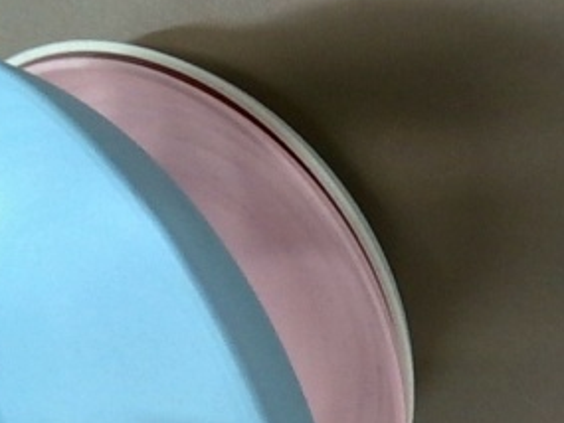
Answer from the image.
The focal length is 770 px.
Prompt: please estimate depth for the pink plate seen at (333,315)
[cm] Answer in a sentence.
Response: In camera coordinates, the pink plate seen at (333,315) has a depth of 23.6 centimeters.

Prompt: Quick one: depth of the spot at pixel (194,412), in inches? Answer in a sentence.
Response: From the viewpoint of this photo, the spot at pixel (194,412) is 8.2 inches away.

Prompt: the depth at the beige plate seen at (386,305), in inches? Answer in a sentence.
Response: The beige plate seen at (386,305) sits 8.9 inches from the camera.

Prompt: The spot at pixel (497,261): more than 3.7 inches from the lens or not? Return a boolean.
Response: True

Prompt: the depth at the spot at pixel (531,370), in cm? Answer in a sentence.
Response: The spot at pixel (531,370) appears at a camera distance of 22.5 centimeters.

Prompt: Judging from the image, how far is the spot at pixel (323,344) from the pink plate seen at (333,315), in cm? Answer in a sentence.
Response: The distance of the spot at pixel (323,344) from the pink plate seen at (333,315) is about 1.1 centimeters.

